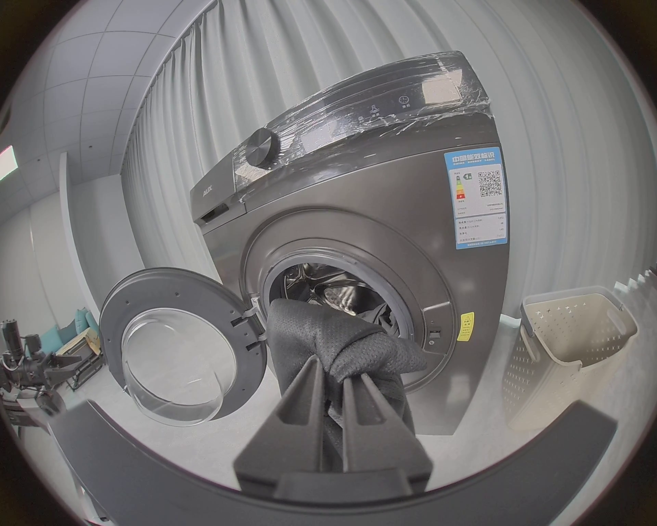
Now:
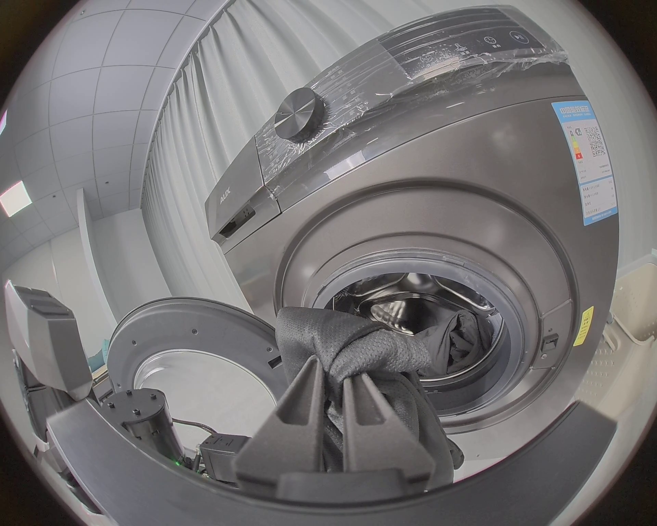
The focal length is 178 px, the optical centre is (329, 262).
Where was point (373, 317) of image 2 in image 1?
[326, 299]
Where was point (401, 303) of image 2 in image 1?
[352, 289]
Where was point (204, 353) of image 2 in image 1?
[183, 312]
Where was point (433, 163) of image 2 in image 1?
[340, 196]
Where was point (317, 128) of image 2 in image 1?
[273, 159]
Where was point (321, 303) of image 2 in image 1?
[270, 277]
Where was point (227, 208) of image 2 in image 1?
[208, 201]
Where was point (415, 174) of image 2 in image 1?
[328, 202]
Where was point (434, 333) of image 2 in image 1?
[368, 315]
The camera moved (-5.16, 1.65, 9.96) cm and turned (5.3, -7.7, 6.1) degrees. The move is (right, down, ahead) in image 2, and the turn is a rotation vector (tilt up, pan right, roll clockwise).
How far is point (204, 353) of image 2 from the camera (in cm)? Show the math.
In image 1: (183, 312)
Lens distortion: too large to triangulate
Depth by eye ≈ 24.3 cm
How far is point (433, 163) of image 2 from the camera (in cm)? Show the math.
In image 1: (340, 196)
Lens distortion: too large to triangulate
Depth by eye ≈ 12.5 cm
